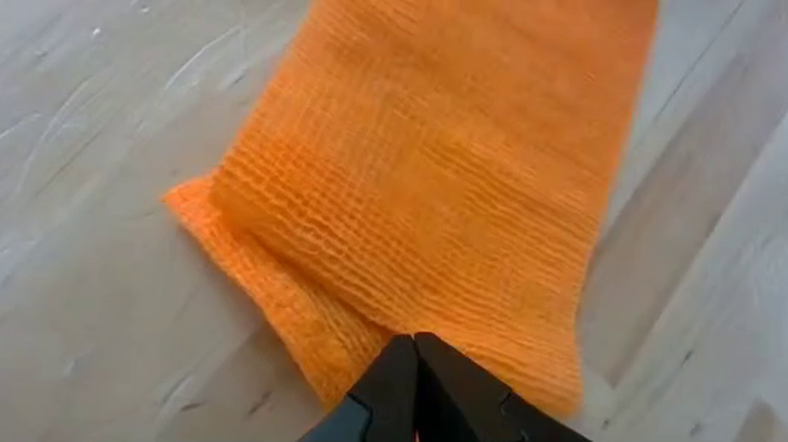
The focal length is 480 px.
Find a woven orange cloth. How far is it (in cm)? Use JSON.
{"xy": [394, 209], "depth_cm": 12.2}
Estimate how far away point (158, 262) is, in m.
0.11
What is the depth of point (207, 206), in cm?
11.2
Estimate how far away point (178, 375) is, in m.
0.11
